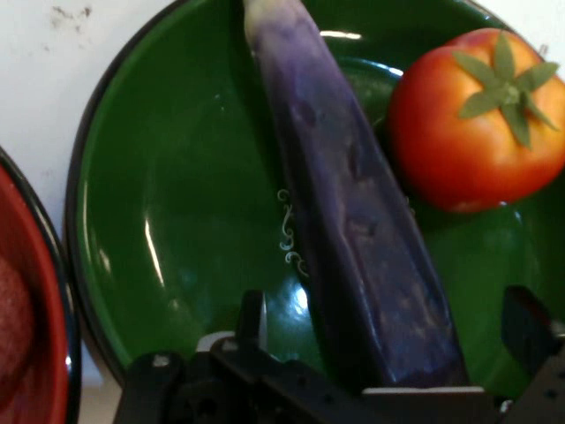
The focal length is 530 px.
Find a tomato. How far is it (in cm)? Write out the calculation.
Pixel: (477, 124)
Opposite edges: (441, 46), (520, 198)
Size in the image = sqrt((520 - 441)^2 + (198 - 46)^2) = 171 px
Real size ≈ 6.8 cm
Distance from the camera = focal length * real size / size in the image = 530 * 6.8 / 171 = 21.1 cm
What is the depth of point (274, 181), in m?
0.240
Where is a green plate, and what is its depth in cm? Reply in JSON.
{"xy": [177, 222], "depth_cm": 22.5}
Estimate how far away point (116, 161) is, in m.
0.209
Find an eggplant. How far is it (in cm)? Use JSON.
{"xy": [353, 203], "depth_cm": 20.4}
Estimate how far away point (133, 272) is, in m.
0.204
